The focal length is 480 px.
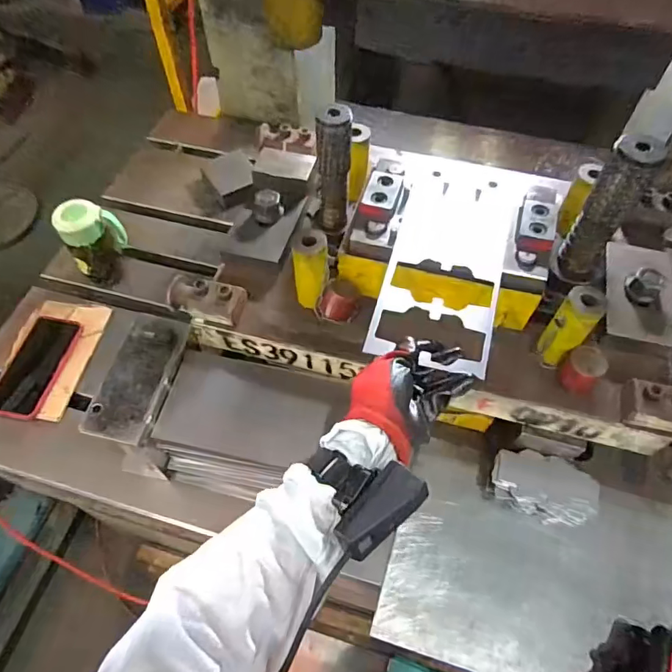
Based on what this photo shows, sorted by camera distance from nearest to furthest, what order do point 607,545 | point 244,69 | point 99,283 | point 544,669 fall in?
point 544,669
point 607,545
point 99,283
point 244,69

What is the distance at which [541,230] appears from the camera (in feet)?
1.822

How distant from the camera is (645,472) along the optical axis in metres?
0.625

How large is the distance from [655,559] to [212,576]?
56.5 cm

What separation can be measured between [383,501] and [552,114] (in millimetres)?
1412

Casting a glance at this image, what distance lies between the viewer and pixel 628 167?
476 mm

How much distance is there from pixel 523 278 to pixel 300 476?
33.8 cm

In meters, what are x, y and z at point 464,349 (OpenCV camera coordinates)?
(0.127, 0.015, 0.479)

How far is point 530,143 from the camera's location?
139.3 cm

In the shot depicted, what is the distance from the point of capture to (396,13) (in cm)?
37.9

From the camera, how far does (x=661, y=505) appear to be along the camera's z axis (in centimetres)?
60.8

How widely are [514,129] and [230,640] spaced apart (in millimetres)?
1542

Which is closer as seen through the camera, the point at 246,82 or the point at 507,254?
the point at 507,254

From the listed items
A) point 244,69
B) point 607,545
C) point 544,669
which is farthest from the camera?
point 244,69

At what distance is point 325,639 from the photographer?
1172mm

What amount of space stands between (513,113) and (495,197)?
1016 mm

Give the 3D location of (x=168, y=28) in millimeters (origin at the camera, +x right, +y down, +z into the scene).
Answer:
(-364, -661, 1131)

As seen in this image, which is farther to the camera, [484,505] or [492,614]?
[484,505]

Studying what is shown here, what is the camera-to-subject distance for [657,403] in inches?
19.93

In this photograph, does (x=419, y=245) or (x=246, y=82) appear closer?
(x=419, y=245)

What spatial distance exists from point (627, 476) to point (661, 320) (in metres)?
0.209

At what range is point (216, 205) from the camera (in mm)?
947

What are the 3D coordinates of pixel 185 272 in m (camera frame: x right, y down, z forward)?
(-0.264, -0.107, 0.862)
